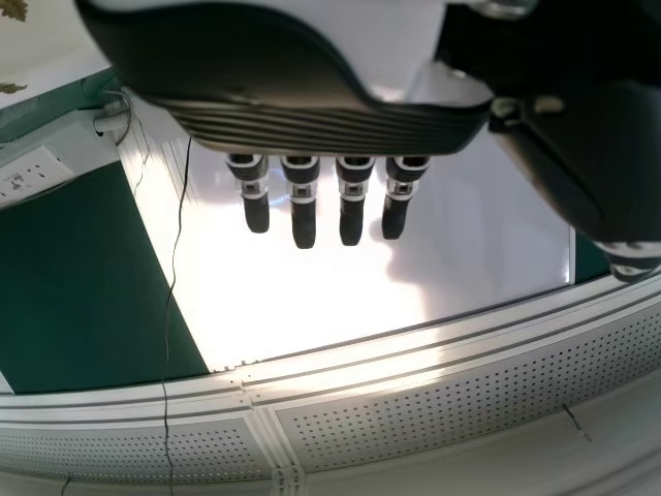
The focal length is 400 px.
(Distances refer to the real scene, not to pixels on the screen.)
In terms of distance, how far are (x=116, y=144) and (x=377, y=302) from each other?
0.518m

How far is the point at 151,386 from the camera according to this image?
752 mm

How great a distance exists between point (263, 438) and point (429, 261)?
52.2 centimetres

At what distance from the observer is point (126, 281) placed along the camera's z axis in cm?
67.3

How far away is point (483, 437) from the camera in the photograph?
2.820 feet

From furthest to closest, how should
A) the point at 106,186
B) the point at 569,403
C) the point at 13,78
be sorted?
the point at 569,403 > the point at 106,186 > the point at 13,78

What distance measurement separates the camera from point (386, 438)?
2.717 feet

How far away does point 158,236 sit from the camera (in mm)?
646

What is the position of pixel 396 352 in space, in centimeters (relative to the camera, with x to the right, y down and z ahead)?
(10.6, 21.8, 73.6)

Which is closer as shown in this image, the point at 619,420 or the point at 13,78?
the point at 13,78

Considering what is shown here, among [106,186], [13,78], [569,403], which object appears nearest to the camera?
[13,78]

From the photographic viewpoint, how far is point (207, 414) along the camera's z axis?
77.1cm

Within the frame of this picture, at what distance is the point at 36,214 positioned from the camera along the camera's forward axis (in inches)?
24.46

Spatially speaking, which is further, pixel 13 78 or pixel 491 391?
pixel 491 391

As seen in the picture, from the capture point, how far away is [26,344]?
720mm

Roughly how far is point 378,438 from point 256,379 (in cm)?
31.3

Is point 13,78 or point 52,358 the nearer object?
point 13,78

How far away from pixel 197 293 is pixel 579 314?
29.97 inches

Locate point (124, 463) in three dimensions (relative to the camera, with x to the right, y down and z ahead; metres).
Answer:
(-0.548, 0.580, 0.844)

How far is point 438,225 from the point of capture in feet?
2.187

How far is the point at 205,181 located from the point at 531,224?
0.566m

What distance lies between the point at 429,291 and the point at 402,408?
27.8cm

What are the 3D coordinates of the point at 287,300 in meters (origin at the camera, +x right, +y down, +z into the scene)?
(-0.090, 0.110, 0.691)
